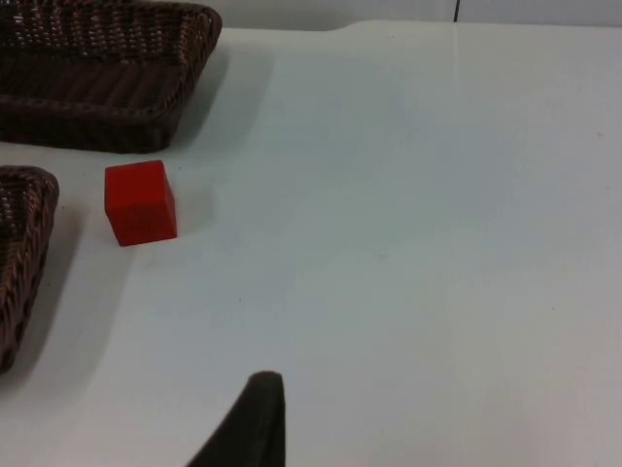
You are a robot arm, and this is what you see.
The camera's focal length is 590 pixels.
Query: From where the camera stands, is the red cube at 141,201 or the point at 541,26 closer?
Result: red cube at 141,201
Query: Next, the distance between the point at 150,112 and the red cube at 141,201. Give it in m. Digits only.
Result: 0.103
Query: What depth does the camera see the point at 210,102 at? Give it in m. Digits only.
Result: 0.635
